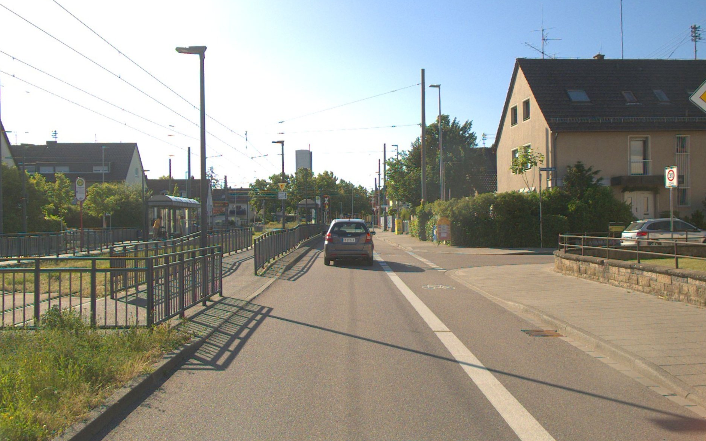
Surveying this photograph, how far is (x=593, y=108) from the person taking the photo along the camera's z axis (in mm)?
33571

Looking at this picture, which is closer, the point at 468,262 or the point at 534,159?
the point at 468,262

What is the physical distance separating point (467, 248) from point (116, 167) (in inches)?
2456

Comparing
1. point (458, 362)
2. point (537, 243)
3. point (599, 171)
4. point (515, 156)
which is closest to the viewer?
point (458, 362)

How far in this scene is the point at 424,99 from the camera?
40056 mm

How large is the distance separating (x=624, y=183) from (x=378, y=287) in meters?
23.9

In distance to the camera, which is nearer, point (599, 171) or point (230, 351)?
point (230, 351)

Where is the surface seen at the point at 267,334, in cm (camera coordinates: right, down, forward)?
(-114, 145, 809)

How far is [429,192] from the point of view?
47435 millimetres

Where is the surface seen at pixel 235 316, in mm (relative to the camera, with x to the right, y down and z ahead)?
(-1836, 1433, 9489)

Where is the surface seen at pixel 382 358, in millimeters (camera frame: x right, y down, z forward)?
(338, 1481, 6839)

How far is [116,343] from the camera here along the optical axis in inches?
275

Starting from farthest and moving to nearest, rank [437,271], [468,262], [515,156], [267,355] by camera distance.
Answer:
1. [515,156]
2. [468,262]
3. [437,271]
4. [267,355]

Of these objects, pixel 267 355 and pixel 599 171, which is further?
pixel 599 171

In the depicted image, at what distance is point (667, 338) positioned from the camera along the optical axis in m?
7.24

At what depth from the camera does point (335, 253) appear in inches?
769

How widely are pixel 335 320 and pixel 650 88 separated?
1282 inches

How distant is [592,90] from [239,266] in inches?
1002

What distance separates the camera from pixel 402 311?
1022cm

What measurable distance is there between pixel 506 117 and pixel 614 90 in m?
6.89

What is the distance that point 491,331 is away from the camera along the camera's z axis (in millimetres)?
8446

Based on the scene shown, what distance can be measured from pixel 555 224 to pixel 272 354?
81.5ft

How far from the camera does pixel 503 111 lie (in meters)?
39.5
